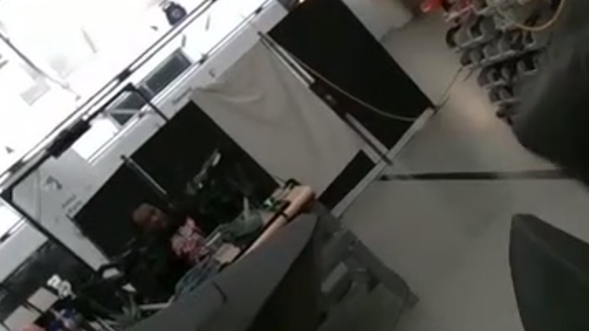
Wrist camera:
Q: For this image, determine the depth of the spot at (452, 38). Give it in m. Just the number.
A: 3.47
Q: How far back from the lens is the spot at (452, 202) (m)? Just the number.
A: 3.46
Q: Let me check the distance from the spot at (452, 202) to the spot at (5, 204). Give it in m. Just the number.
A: 3.25
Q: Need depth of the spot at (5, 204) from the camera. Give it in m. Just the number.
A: 4.26
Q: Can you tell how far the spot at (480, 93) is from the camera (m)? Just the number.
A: 4.70
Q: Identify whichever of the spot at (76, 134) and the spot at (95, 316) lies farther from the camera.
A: spot at (76, 134)
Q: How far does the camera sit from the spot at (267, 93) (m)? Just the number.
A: 4.77
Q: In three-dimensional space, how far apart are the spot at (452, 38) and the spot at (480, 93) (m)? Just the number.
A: 1.40
